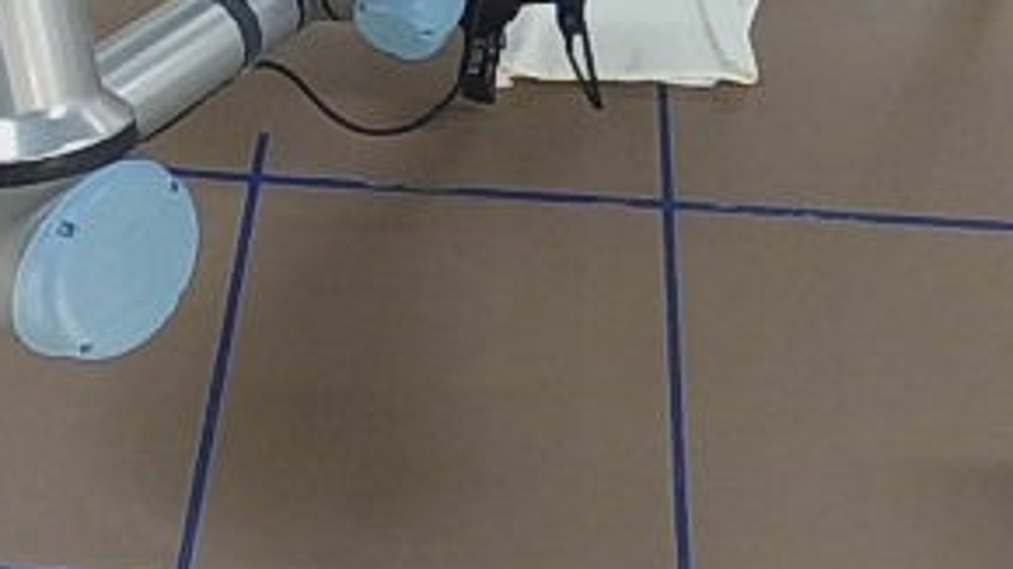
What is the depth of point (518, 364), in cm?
113.5
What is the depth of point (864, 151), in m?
1.270
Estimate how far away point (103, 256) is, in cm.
70.0
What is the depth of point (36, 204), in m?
0.689
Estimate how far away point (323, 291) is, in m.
1.179
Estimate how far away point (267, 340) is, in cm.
115.0
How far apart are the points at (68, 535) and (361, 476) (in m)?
0.241
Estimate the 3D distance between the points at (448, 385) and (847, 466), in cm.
34.1
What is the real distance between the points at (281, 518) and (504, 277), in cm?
30.0
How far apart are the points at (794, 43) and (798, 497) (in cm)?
51.5
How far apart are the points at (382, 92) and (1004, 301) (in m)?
0.620
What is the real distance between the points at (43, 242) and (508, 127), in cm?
67.7
